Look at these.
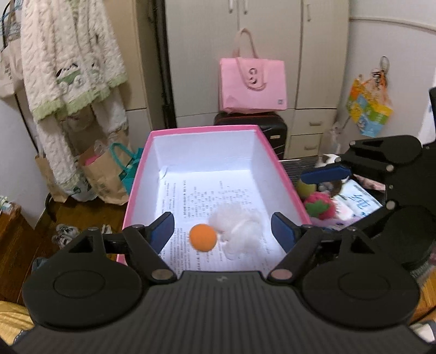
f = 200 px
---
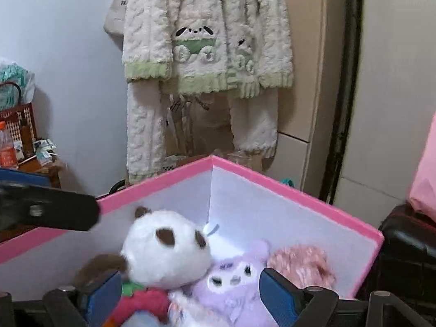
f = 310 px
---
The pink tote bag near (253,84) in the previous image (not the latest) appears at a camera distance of 88.3 centimeters.
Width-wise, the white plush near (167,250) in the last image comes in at 8.2 centimeters.
